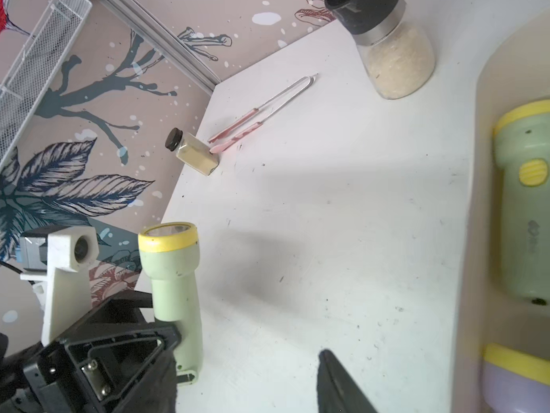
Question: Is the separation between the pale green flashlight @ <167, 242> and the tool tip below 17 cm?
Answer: yes

